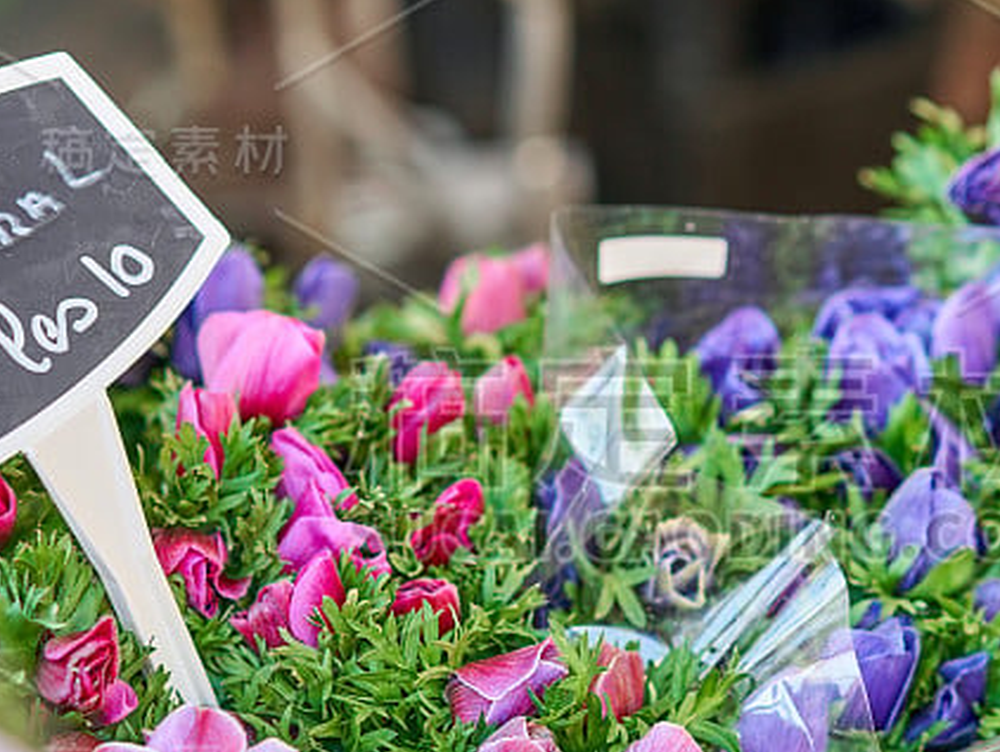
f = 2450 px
Operator: In this picture, how far from the camera is point <119, 629>? Roughly is fine. Don't use digits.
Robot: Twenty-three inches.
Operator: what depth is point <145, 179> at
Roughly is fine. Don't use digits.
Robot: Twenty-three inches.
Operator: how far away is the white sign stake near <119, 537> from the camera in this shot
Roughly is fine. Don't use digits.
Robot: Twenty-two inches.
Operator: please estimate depth for point <887, 570>
Roughly is fine. Don't use digits.
Robot: Twenty-five inches.
Operator: Let me know the depth of point <785, 475>. Roughly is fine. Don't use digits.
Robot: Twenty-six inches.
